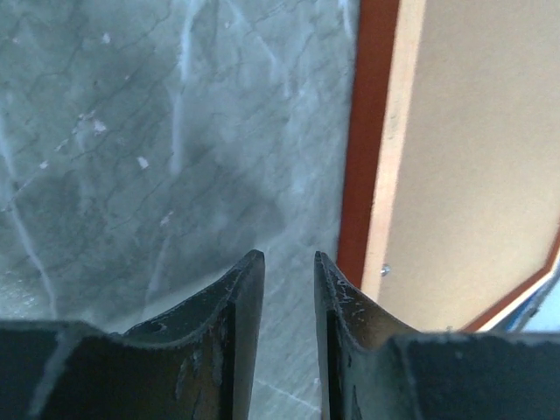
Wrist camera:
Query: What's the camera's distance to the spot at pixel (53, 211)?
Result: 4.2 in.
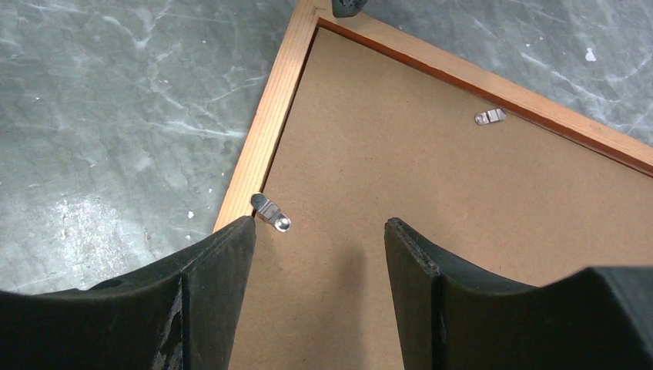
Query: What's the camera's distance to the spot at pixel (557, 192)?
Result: 8.5 in.
